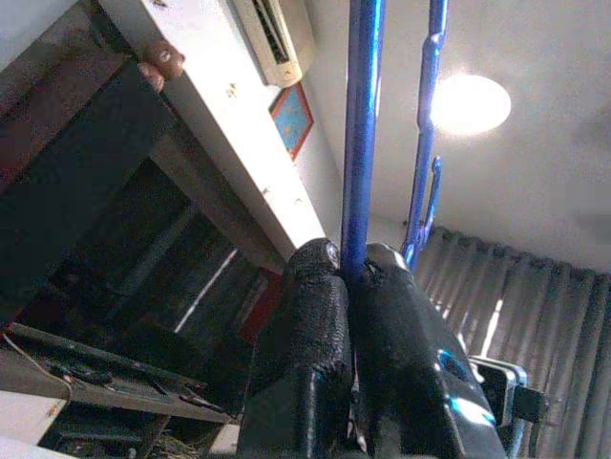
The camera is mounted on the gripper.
Point to any bar. x=362, y=134
